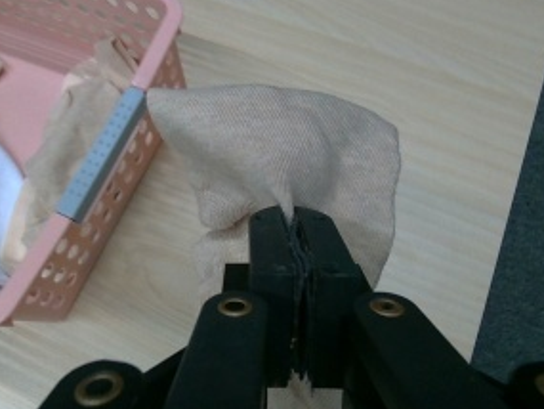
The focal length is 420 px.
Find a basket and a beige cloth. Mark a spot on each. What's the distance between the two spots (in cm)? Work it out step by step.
Basket: at (48, 21), depth ≈ 31.4 cm
Beige cloth: at (98, 79), depth ≈ 29.7 cm
Difference in the image plane ≈ 6.7 cm
Depth difference = 31.4 - 29.7 = 1.7 cm
Distance = √(difference in the image plane² + depth difference²) = √(6.7² + 1.7²) = 6.9 cm
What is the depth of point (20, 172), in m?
0.30
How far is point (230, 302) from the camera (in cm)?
7.4
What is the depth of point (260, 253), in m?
0.09
